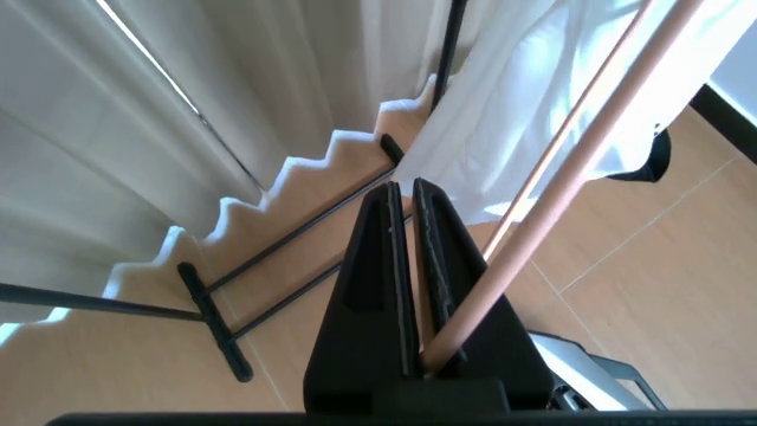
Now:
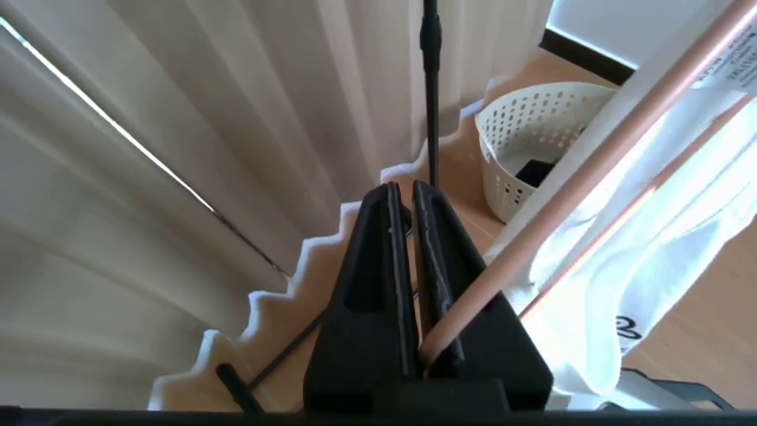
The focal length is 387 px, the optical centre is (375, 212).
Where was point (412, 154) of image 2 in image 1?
[416, 89]
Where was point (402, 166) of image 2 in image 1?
[403, 101]
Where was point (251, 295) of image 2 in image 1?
[222, 200]
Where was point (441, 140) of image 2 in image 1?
[449, 81]
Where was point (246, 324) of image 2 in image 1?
[213, 228]
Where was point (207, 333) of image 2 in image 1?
[172, 229]
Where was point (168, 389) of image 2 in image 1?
[127, 277]
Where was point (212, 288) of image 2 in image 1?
[183, 186]
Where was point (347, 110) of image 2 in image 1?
[357, 25]
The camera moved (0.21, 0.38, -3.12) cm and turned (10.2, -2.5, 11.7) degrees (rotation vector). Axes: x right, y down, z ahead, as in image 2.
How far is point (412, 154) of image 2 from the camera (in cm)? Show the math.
Same point in image 1: (416, 89)
Lens distortion: small
With the camera's turn undone = (416, 89) rotated by (-10.2, 2.5, -11.7) degrees = (413, 154)
Parallax in x = 413 − 412 = 1 px, too small to triangulate
Depth ≈ 139.8 cm
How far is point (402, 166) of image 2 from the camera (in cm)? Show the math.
Same point in image 1: (403, 101)
Lens distortion: small
With the camera's turn undone = (403, 101) rotated by (-10.2, 2.5, -11.7) degrees = (403, 167)
Parallax in x = 403 − 402 = 1 px, too small to triangulate
Depth ≈ 144.2 cm
